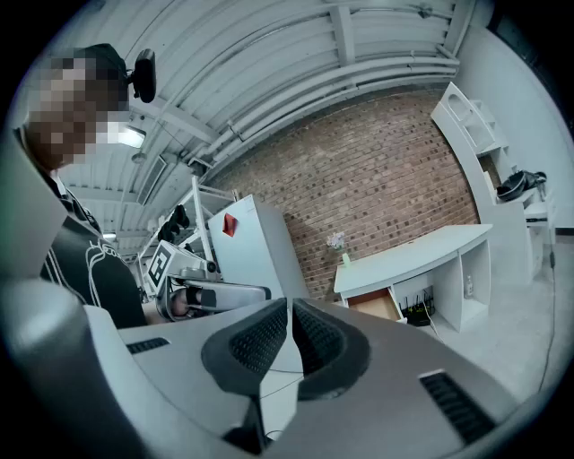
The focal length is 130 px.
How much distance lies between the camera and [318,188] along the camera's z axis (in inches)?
57.68

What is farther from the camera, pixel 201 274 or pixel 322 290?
pixel 322 290

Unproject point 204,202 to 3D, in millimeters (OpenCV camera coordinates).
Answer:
(-960, -316, 1433)

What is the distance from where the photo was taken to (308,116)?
1.51 metres

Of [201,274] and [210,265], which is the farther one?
[210,265]

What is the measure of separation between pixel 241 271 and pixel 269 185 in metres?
1.13

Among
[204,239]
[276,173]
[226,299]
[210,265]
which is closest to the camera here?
[226,299]

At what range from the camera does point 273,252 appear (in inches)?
40.05

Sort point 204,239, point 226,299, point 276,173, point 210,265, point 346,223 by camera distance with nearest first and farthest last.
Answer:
point 226,299 → point 210,265 → point 204,239 → point 346,223 → point 276,173

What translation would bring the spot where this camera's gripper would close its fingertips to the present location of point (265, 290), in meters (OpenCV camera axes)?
(-0.016, 0.013, 0.031)

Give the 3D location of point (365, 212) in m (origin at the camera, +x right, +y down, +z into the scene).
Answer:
(0.813, -0.168, 1.285)

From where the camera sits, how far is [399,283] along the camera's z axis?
1049mm

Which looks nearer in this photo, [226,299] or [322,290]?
[226,299]

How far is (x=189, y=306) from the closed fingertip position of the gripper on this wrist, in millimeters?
115

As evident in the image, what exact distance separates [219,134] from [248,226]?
5.732 feet

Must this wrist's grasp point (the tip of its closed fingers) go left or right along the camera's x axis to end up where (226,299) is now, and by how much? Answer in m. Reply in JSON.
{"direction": "left", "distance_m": 0.057}

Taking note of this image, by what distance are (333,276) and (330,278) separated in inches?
1.44

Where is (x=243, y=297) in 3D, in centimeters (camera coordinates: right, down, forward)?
(-4.6, 7.2, 13.0)

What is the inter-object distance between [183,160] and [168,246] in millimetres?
2356

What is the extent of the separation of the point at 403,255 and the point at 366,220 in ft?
1.69

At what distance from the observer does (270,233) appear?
1098 millimetres

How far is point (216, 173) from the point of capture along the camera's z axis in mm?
2075

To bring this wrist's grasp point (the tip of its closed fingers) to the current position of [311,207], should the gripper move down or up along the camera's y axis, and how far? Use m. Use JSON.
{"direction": "up", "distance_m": 0.295}

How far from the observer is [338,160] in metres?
1.38

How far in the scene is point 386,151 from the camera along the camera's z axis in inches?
46.59

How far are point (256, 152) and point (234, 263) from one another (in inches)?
61.53

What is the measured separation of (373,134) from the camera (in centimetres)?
122.3
